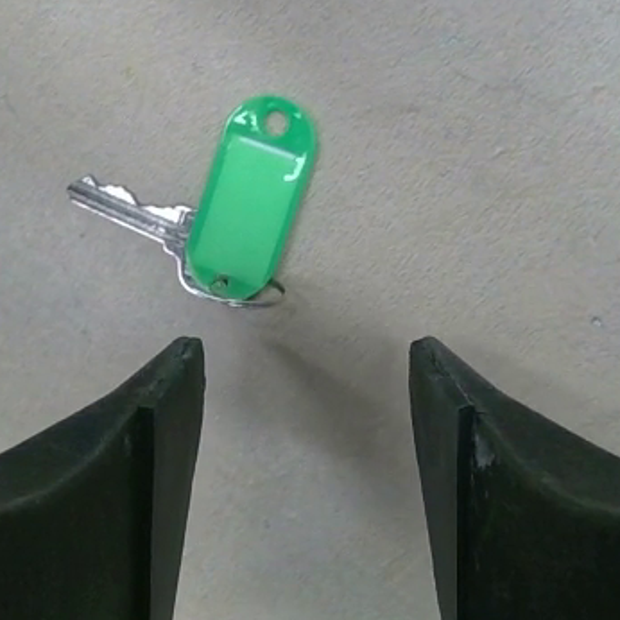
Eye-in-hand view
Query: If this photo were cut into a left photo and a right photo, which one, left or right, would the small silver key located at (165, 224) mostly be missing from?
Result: right
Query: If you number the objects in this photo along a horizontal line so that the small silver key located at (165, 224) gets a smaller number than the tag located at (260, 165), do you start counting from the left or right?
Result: left
